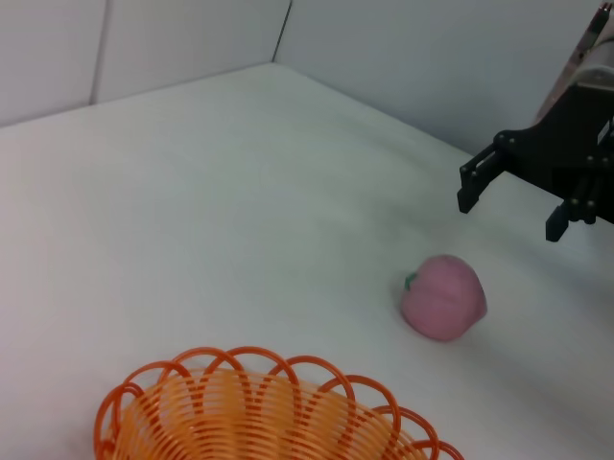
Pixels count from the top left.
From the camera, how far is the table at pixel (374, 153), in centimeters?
69.1 cm

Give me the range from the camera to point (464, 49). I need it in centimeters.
77.0 cm

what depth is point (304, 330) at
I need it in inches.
15.3 in

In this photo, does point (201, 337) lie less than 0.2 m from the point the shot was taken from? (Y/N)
N

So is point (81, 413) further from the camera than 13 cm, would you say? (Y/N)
Y

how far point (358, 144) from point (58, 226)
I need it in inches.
15.7 in

